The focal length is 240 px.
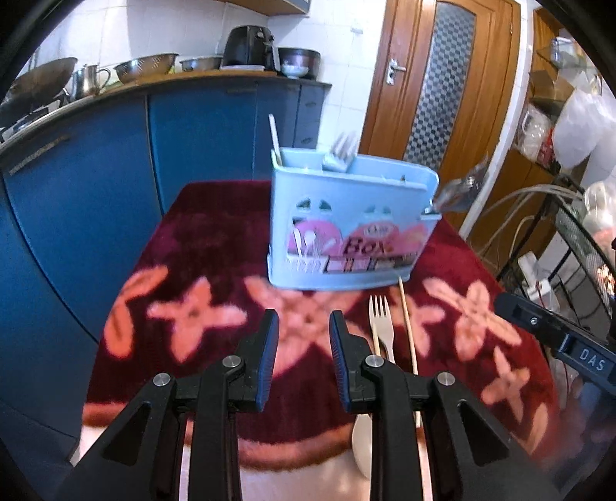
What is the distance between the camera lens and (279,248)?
0.772 ft

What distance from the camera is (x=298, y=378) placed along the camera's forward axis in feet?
0.60

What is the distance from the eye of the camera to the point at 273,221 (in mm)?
220

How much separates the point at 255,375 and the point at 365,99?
159.4cm

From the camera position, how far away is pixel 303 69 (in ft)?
3.08

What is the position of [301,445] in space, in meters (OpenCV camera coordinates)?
(-0.004, 0.143, 0.139)

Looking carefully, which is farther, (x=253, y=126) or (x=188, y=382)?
(x=253, y=126)

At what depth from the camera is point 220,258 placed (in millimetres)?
289

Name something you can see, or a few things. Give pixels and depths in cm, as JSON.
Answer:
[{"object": "dark red rug", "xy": [216, 239], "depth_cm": 31.5}, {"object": "pale blue cutlery box", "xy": [347, 227], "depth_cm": 21.7}]

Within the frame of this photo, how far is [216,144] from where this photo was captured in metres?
0.67

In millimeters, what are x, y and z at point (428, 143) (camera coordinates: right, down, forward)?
(768, -720, 1238)

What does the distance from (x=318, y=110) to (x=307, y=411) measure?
1.57 meters

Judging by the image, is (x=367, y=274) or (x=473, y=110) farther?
(x=473, y=110)

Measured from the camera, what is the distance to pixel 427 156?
128.7cm

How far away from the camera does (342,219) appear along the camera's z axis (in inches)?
8.33

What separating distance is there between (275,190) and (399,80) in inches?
56.99

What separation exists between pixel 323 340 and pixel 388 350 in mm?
63

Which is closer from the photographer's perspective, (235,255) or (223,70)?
(235,255)
